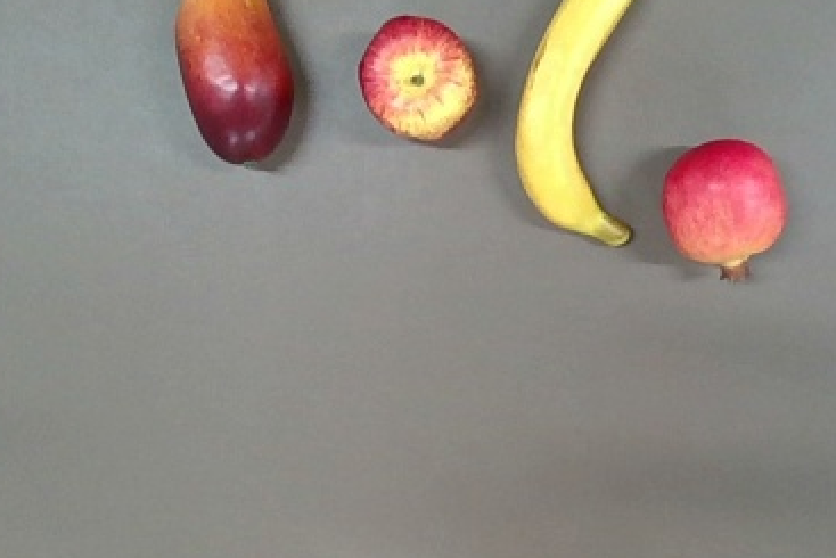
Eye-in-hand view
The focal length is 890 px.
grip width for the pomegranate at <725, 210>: 78 millimetres.
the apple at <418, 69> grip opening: 70 millimetres.
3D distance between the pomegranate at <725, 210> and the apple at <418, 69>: 202 millimetres.
